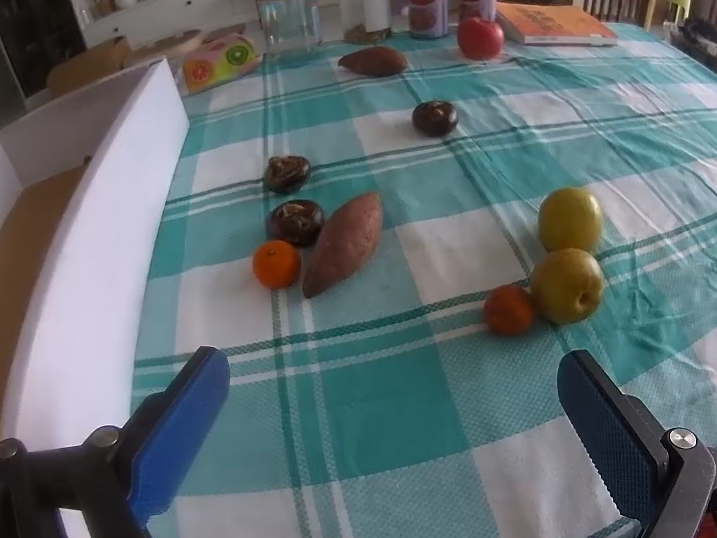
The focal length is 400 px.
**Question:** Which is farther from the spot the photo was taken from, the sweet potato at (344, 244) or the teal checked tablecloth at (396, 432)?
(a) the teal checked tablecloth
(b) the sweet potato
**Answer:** b

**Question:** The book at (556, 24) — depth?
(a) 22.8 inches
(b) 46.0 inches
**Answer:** a

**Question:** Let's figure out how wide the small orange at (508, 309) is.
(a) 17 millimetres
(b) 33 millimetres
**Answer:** b

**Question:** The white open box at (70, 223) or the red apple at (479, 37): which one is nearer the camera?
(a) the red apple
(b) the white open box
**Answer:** b

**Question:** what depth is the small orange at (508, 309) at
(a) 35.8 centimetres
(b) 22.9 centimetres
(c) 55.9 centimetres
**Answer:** b

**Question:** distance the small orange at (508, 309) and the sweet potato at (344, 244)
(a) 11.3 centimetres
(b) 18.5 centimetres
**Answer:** a

